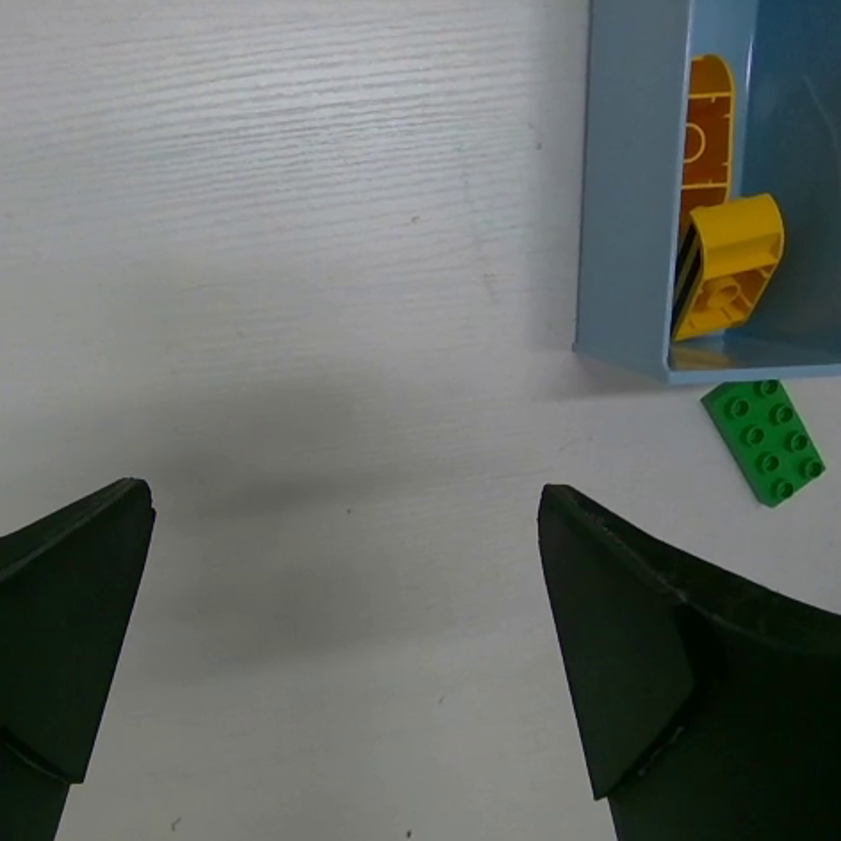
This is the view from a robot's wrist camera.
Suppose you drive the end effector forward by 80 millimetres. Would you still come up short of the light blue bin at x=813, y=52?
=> Yes.
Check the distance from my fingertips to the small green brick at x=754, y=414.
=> 242 millimetres.
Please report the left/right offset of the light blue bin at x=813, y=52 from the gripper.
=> Right: 167 millimetres.
